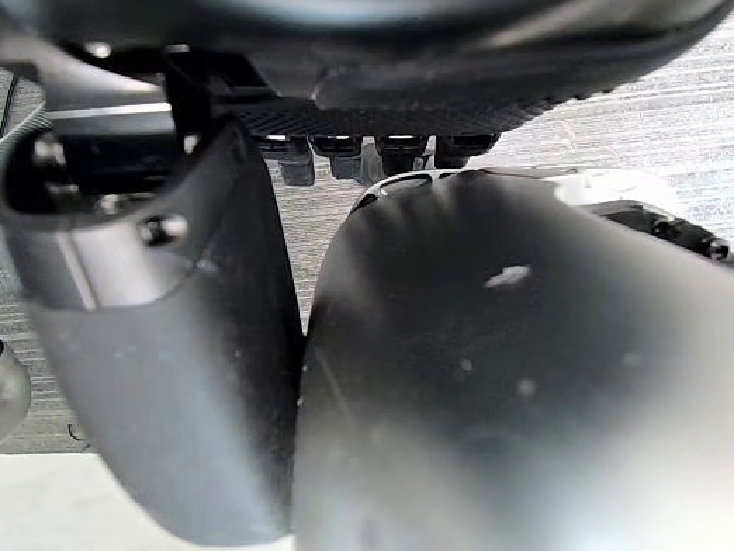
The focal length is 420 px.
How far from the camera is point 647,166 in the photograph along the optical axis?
2.100ft

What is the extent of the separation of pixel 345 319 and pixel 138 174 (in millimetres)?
40

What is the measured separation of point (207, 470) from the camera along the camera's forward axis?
2.69 inches

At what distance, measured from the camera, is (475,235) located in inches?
3.38

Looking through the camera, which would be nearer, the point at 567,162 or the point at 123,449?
the point at 123,449

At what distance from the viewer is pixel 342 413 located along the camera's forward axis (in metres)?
0.062

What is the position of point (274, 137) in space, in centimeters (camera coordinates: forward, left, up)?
(9.8, 2.1, 3.2)

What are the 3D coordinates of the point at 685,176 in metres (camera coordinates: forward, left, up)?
(0.642, -0.489, 0.152)

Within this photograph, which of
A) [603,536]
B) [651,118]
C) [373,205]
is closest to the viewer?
[603,536]

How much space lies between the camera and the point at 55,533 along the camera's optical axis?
0.611 meters

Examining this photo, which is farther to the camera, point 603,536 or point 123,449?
point 123,449

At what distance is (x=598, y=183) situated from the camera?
165 millimetres

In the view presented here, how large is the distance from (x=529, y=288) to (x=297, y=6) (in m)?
0.053

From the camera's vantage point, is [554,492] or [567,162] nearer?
[554,492]

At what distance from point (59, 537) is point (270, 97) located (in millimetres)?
787

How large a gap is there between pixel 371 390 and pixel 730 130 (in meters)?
0.810

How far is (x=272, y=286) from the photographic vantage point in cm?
7.1

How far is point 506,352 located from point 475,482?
19 millimetres

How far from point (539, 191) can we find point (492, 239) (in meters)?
0.030

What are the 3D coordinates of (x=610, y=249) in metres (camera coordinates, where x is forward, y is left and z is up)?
(0.073, -0.042, 0.005)

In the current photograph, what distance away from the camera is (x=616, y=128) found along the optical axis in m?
0.628

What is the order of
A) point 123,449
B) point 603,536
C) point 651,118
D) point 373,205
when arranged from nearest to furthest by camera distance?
1. point 603,536
2. point 123,449
3. point 373,205
4. point 651,118

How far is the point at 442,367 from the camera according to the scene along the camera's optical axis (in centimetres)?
6.1
